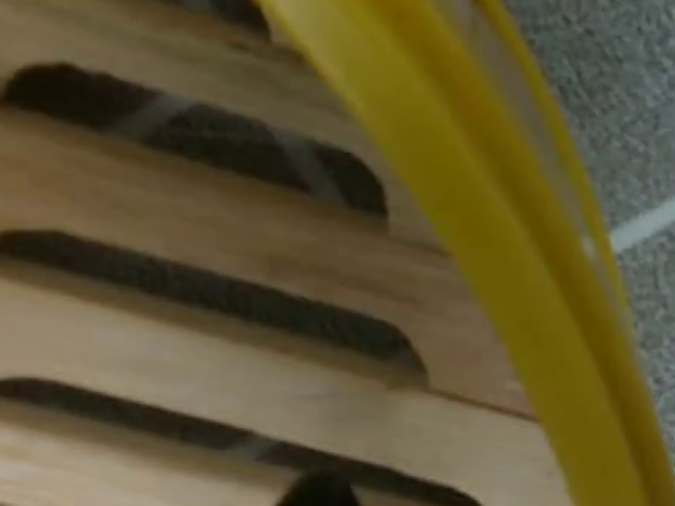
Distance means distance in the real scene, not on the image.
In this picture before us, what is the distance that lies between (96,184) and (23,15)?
0.050 ft

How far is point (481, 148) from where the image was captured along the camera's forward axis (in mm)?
80

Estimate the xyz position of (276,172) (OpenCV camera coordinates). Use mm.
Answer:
(-6, -8, 133)

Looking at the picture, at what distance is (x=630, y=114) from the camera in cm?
14.1

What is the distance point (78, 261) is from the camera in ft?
0.429

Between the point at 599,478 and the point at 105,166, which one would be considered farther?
the point at 105,166

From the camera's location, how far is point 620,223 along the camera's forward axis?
0.146 metres

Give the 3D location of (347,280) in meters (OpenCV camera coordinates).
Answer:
(0.001, 0.003, 0.123)

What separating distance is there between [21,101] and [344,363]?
38 mm

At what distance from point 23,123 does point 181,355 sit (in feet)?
0.080

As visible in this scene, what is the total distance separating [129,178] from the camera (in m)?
0.121

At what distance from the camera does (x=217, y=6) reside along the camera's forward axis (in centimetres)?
12.5

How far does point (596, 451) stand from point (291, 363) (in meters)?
0.041

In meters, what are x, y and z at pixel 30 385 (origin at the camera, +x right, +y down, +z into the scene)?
(-0.028, 0.012, 0.133)

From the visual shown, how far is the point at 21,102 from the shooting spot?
131 mm

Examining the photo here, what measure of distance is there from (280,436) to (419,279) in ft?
0.067

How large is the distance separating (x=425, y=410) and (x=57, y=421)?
0.034m

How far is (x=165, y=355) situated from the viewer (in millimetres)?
127

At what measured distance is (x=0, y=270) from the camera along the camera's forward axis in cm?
12.6
